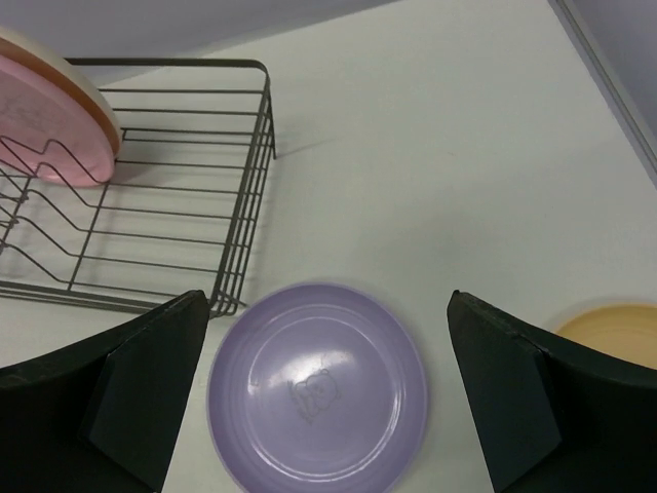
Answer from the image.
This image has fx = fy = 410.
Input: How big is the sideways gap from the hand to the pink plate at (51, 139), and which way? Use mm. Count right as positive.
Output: -285
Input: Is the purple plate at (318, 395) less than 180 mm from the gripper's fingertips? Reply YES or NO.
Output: NO.
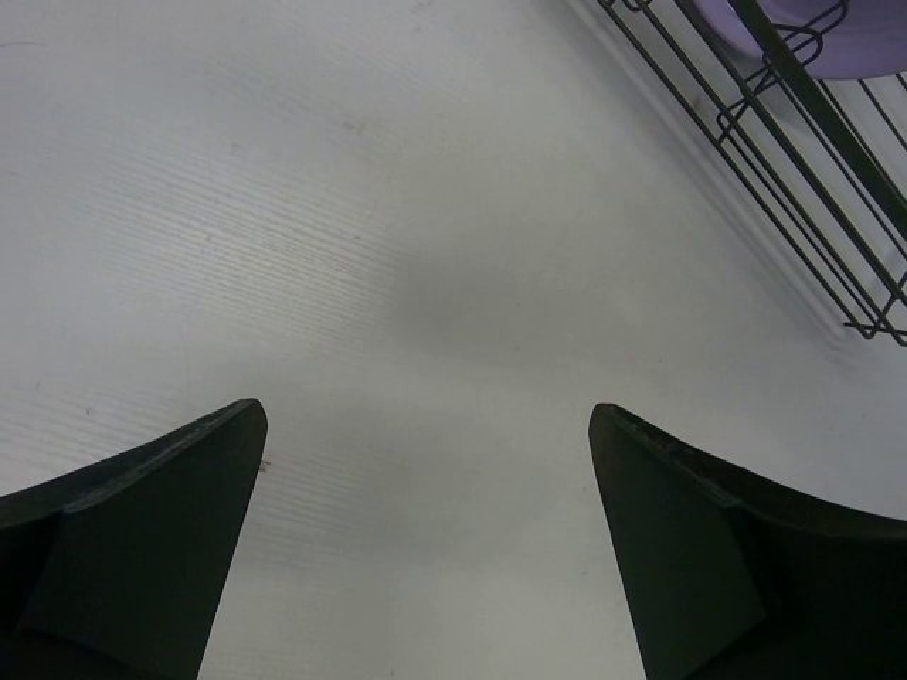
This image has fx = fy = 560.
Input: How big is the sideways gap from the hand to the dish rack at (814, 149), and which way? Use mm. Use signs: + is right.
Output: +265
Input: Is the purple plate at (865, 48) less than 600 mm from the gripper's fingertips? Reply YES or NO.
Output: YES.
